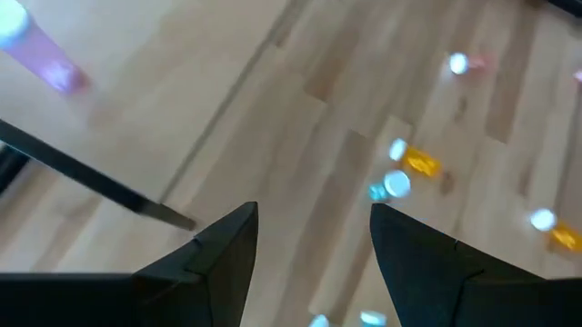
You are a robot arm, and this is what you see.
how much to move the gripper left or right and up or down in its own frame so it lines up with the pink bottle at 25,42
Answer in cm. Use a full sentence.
In gripper coordinates, pointing the fingers straight at the pink bottle at 25,42 calls for a shift of 15.9 centimeters left and 6.5 centimeters up.
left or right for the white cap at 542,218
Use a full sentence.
Horizontally, the white cap at 542,218 is offset from the gripper to the right.
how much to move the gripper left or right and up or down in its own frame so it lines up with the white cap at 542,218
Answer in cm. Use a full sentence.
The alignment correction needed for the white cap at 542,218 in the gripper frame is 32.7 centimeters right and 14.6 centimeters down.
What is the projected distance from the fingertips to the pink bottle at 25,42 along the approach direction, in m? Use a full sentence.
Ignoring sideways offset, the pink bottle at 25,42 is ahead of the fingertips along the approach axis by 0.078 meters.
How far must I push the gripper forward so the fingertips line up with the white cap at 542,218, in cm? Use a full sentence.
Along the tool axis, the white cap at 542,218 sits beyond the tool tip by 25.1 centimeters.
